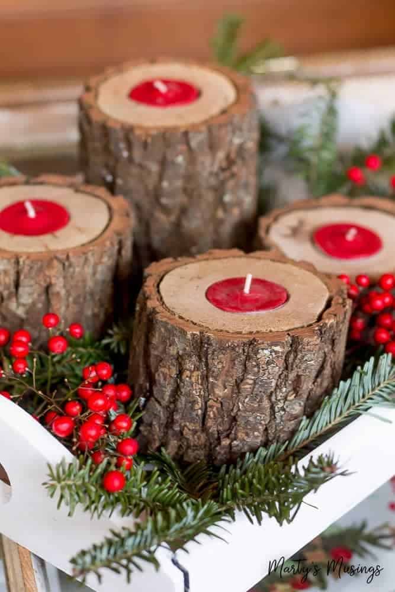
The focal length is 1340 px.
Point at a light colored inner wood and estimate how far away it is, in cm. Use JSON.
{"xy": [211, 317], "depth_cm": 61.3}
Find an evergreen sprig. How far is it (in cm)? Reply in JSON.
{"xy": [150, 539], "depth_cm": 55.4}
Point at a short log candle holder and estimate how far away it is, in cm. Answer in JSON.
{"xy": [234, 351], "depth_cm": 59.7}
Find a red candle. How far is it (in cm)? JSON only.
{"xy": [246, 295], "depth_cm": 62.6}
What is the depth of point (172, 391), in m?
0.619
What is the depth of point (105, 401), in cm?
59.1
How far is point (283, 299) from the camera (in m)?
0.628
